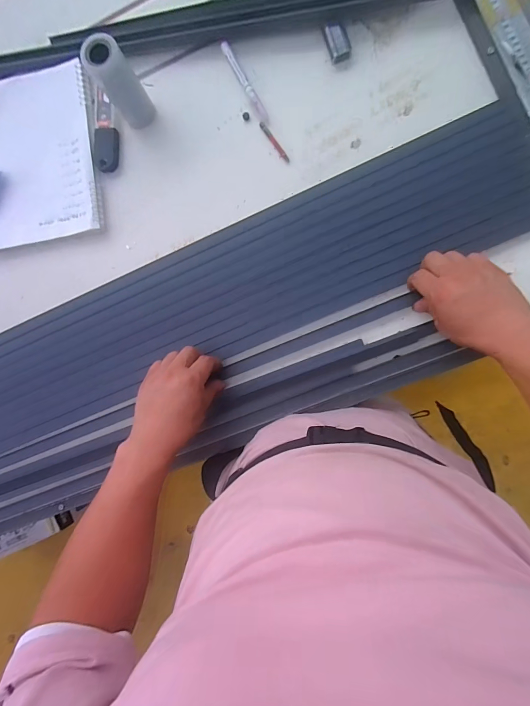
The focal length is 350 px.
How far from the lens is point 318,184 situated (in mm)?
484

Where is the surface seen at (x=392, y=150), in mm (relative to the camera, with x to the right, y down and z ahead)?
(171, -271, 462)

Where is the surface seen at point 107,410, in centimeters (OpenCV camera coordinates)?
(-23.7, 8.6, 51.9)

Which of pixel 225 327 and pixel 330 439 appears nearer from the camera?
pixel 330 439

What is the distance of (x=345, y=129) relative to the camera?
0.478 m

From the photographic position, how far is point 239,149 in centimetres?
49.4

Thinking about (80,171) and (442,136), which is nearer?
(442,136)

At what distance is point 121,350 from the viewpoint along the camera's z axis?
0.503 m

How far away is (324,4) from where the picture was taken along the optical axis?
471 mm

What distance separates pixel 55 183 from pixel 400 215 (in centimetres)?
51.2

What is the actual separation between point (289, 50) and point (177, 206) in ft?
0.860

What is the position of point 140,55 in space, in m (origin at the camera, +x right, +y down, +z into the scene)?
(-0.184, -0.443, 0.513)

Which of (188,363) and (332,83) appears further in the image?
(332,83)

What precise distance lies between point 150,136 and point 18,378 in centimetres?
41.1

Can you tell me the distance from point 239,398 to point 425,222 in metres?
0.339

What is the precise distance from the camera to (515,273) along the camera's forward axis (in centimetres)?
44.8

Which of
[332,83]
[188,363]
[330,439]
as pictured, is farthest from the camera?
[332,83]

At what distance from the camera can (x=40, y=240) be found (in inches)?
20.57

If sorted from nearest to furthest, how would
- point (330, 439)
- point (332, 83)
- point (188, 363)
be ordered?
point (330, 439), point (188, 363), point (332, 83)

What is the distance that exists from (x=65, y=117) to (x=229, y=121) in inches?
9.80

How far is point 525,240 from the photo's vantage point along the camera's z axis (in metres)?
0.447

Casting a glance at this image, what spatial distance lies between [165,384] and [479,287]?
364 mm

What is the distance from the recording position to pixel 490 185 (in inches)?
17.39
